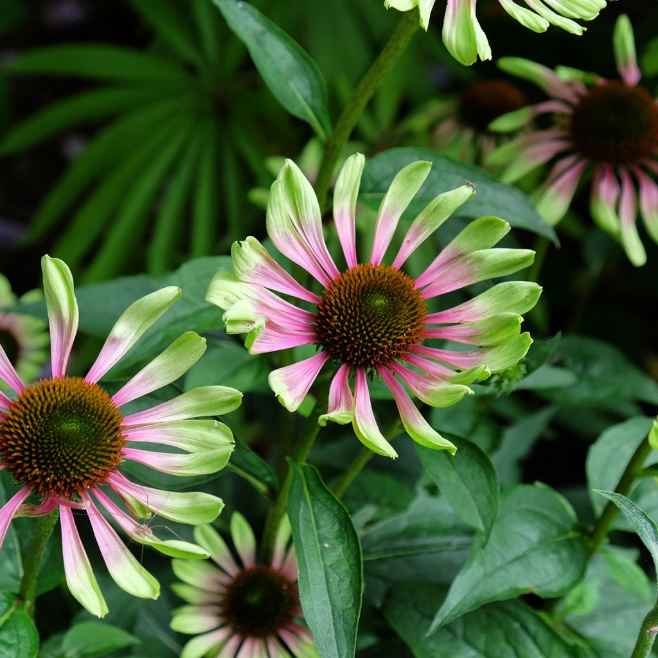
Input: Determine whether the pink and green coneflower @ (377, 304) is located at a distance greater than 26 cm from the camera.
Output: yep
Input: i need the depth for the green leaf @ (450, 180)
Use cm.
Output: approx. 38.9 cm
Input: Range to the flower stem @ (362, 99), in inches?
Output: approx. 15.2 in
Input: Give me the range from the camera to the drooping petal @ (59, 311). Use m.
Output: approx. 0.347 m
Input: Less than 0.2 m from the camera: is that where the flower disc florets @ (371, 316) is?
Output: nope
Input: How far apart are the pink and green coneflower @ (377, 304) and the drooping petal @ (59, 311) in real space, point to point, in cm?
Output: approx. 8.8 cm
